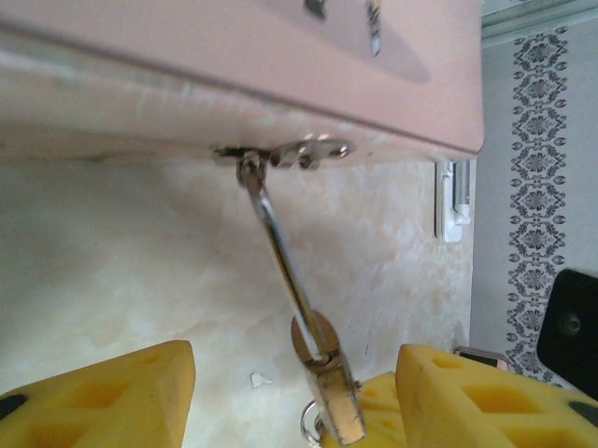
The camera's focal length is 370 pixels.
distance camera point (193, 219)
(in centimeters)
about 14.6 centimetres

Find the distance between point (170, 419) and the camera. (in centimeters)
about 7.8 centimetres

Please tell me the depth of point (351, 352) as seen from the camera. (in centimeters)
about 24.7 centimetres

